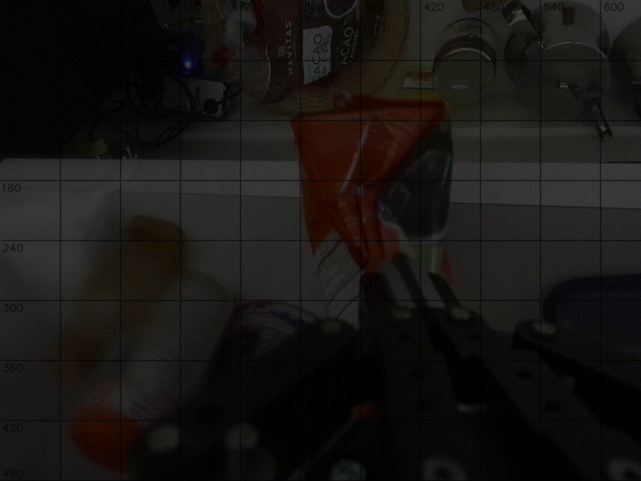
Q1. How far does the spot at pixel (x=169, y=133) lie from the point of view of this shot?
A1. The spot at pixel (x=169, y=133) sits about 30.3 inches away.

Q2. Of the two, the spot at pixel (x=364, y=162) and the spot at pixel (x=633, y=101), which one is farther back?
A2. The spot at pixel (x=633, y=101) is more distant.

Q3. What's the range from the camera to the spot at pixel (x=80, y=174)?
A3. Approximately 14.1 inches.

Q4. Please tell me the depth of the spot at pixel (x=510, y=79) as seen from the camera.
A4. Somewhere near 26.2 inches.

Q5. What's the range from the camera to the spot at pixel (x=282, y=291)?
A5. The camera is 14.4 inches from the spot at pixel (x=282, y=291).

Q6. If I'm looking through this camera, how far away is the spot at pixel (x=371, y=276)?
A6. Its depth is about 6.5 inches.

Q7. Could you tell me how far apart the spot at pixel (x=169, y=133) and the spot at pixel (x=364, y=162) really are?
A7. I get 25.6 inches.

